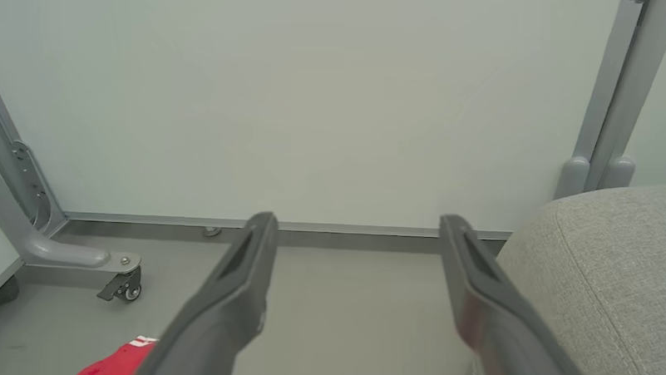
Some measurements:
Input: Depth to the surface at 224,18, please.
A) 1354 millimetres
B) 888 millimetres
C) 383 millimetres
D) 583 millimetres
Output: D
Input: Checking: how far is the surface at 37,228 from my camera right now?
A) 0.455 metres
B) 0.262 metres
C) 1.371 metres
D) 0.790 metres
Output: D
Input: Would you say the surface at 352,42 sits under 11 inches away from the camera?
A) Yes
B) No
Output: B
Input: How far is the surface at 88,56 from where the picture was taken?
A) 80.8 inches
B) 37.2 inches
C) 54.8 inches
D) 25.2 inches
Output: D
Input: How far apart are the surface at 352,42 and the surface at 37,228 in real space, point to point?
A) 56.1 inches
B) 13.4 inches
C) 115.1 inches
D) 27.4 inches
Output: D
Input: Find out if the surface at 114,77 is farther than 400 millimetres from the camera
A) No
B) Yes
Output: B
